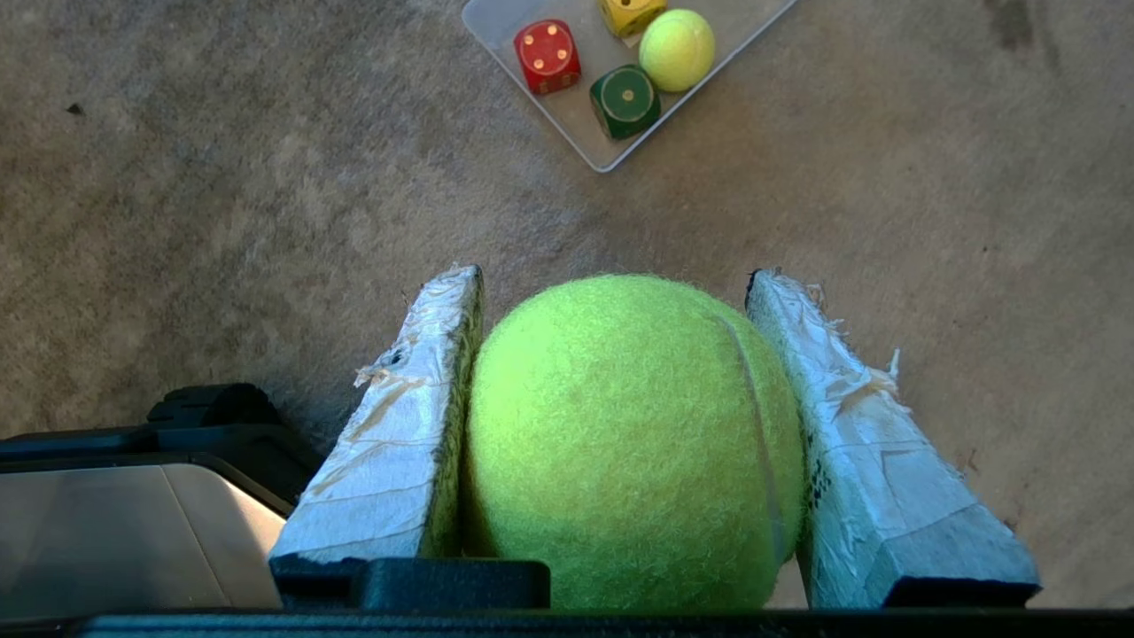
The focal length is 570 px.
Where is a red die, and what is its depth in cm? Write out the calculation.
Location: (547, 56)
Edge pixels: (520, 64), (577, 48)
Size in the image = √((577 − 520)² + (64 − 48)²) = 59 px
Physical size ≈ 5.2 cm
Distance from the camera = focal length × physical size / size in the image = 570 × 5.2 / 59 = 50.2 cm
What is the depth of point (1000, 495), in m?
0.58
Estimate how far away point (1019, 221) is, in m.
0.55
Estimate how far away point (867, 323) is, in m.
0.56
